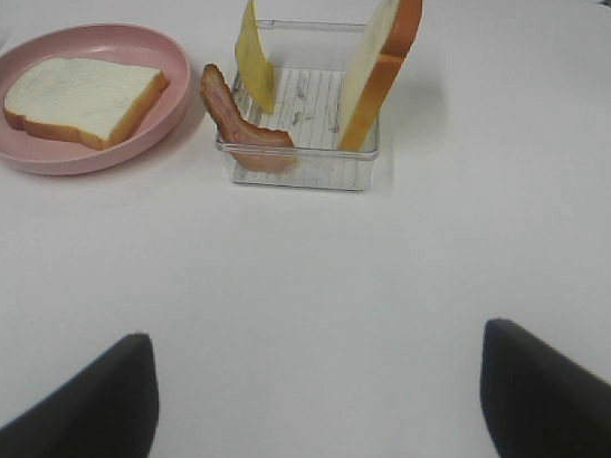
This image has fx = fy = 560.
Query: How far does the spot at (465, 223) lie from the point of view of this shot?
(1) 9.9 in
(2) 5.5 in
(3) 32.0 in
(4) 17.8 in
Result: (4) 17.8 in
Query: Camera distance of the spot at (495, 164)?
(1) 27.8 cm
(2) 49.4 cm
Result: (2) 49.4 cm
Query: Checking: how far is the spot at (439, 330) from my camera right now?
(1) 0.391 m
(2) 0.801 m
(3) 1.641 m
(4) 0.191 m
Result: (1) 0.391 m
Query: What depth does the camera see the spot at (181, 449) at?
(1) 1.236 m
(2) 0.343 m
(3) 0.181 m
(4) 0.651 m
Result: (2) 0.343 m
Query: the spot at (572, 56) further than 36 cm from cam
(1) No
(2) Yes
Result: (2) Yes
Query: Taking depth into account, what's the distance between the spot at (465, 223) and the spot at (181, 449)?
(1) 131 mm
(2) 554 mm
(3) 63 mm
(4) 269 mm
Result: (4) 269 mm
